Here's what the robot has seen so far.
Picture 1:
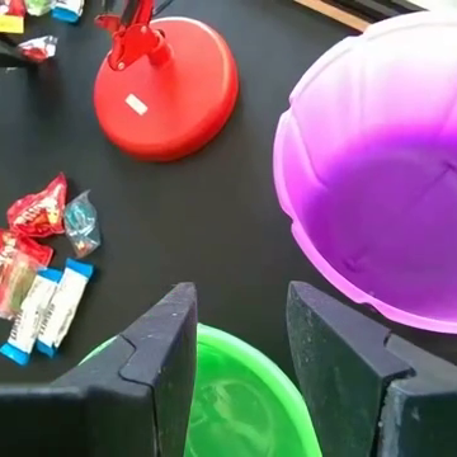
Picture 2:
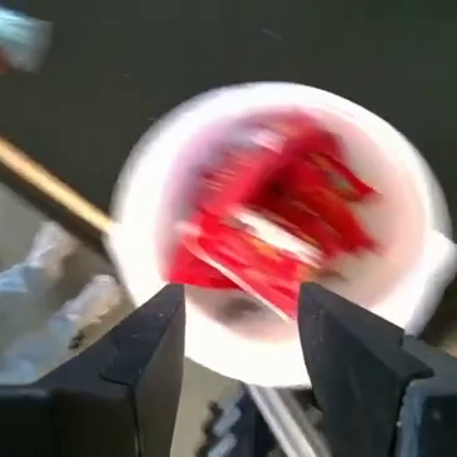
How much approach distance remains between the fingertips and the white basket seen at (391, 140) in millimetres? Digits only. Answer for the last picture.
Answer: 76
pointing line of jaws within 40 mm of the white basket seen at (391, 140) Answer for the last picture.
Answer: no
